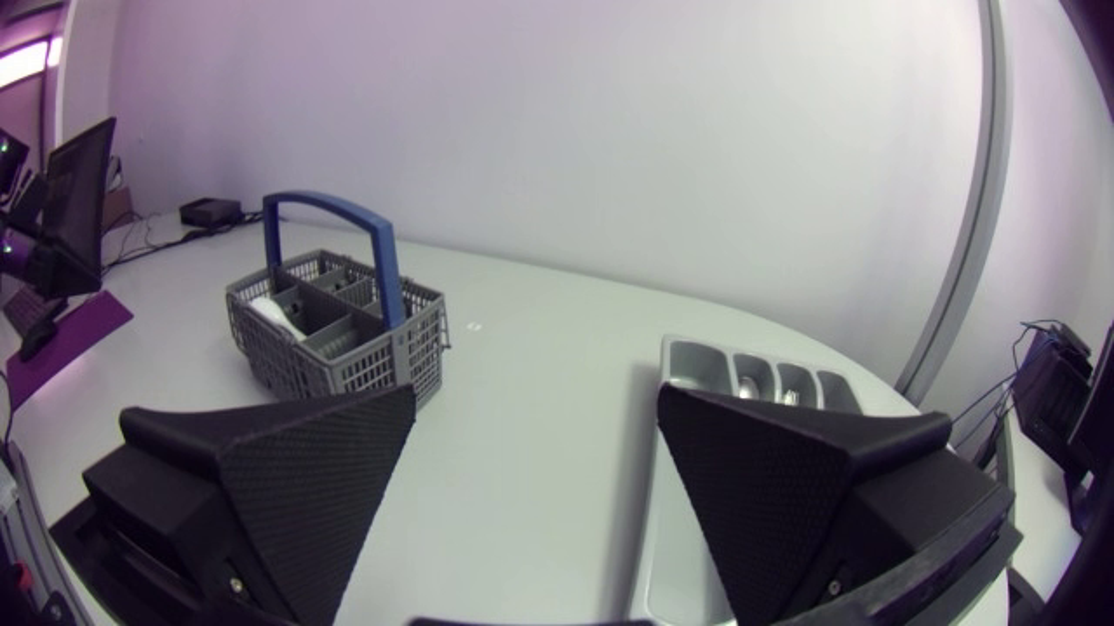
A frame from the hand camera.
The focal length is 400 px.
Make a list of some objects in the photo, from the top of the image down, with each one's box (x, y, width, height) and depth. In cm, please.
gray cutlery basket: [226, 193, 223, 214], 34.0 cm
white plastic utensil: [251, 296, 55, 45], 33.3 cm
gray cutlery tray: [660, 336, 202, 78], 47.6 cm

